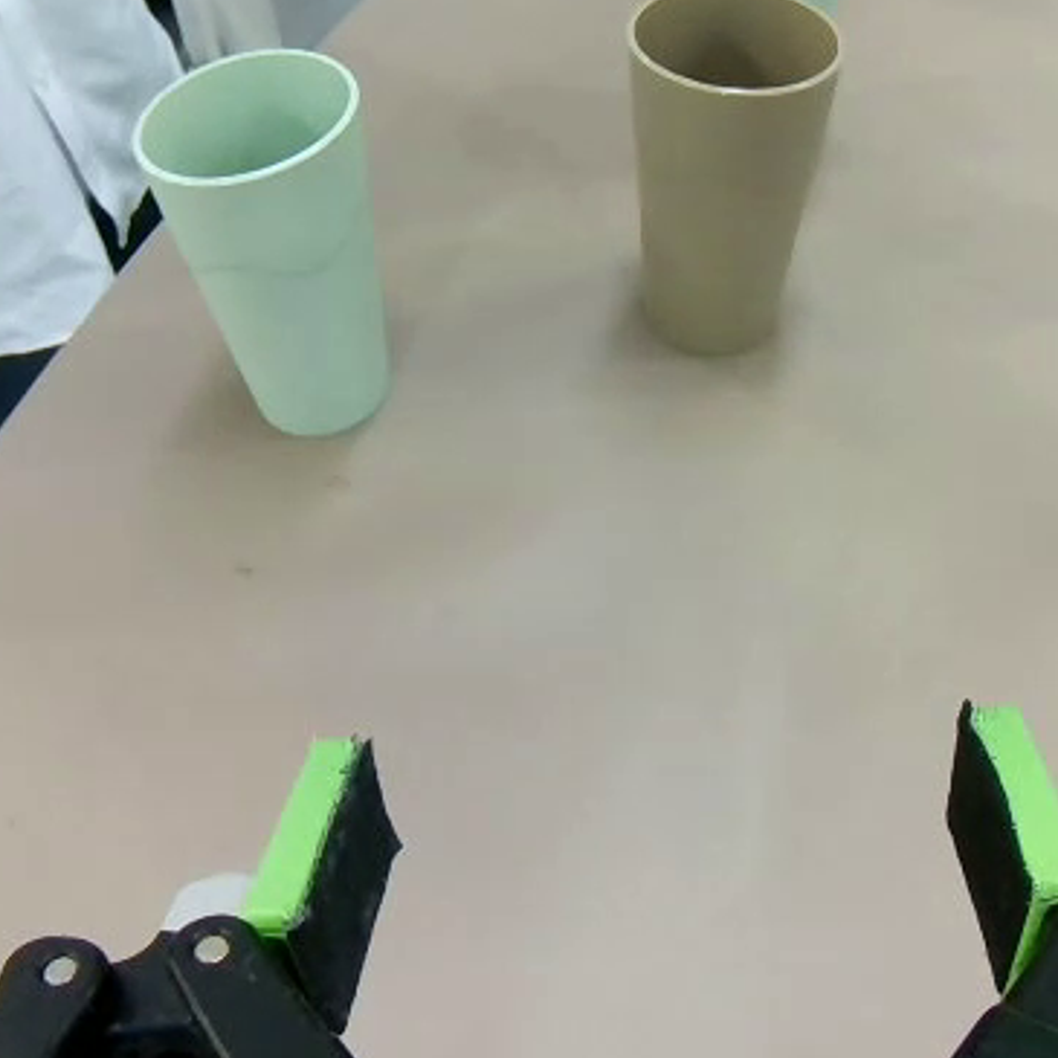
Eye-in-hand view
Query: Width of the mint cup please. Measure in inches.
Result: approximately 3.0 inches
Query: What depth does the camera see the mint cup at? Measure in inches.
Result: approximately 14.9 inches
